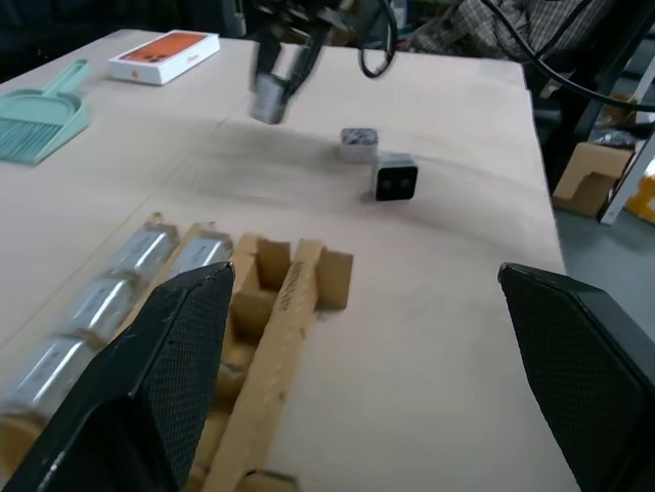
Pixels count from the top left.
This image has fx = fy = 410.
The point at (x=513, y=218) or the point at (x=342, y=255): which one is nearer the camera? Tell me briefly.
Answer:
I'd say the point at (x=342, y=255).
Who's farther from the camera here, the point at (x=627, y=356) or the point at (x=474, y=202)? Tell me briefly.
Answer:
the point at (x=474, y=202)
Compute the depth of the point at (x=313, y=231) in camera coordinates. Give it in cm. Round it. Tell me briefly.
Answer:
It's roughly 36 cm from the lens.
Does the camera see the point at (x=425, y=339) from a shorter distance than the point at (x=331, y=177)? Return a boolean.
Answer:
True
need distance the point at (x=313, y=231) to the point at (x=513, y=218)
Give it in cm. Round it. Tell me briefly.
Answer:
Approximately 18 cm.
